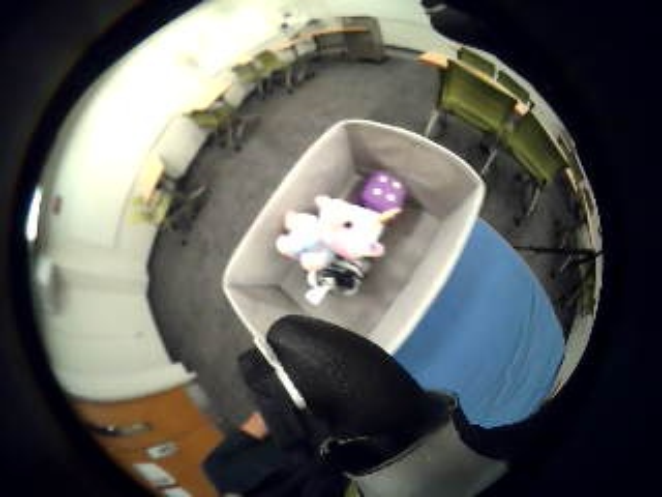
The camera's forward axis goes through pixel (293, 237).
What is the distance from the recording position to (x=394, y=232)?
1.087 ft

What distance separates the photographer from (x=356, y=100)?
128.4 cm

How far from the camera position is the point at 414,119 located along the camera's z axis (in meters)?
0.930

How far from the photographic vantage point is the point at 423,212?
31.2cm

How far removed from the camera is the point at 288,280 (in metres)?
0.405
